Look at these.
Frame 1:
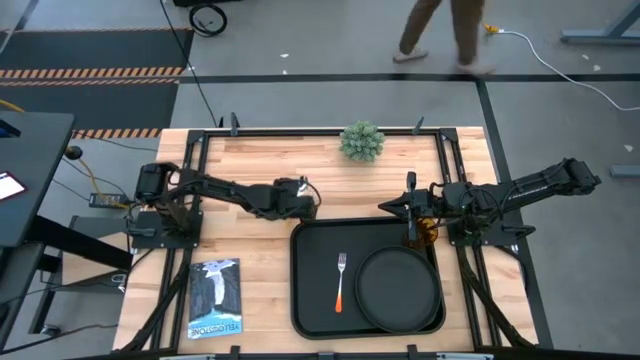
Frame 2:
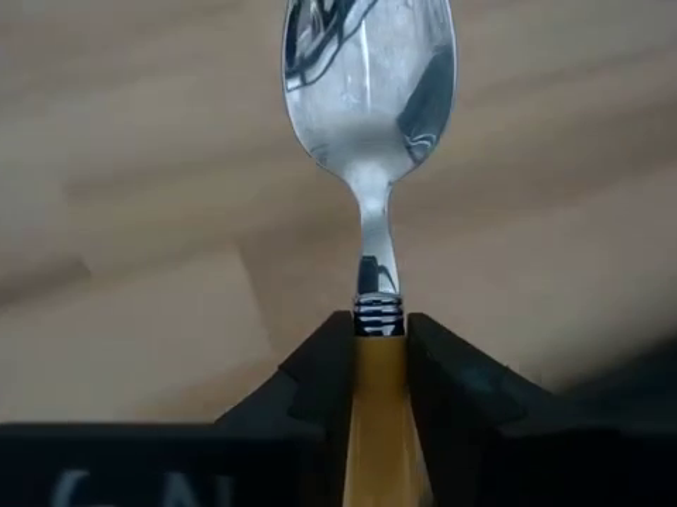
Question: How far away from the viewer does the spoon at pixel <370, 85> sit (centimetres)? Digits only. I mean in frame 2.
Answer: 10.1

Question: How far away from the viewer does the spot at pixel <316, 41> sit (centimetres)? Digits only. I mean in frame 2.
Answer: 9.9

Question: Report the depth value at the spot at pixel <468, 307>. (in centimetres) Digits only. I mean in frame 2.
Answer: 16.8

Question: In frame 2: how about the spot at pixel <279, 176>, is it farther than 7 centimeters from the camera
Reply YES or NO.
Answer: YES.

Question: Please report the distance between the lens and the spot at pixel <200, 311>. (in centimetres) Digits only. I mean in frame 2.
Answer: 15.6

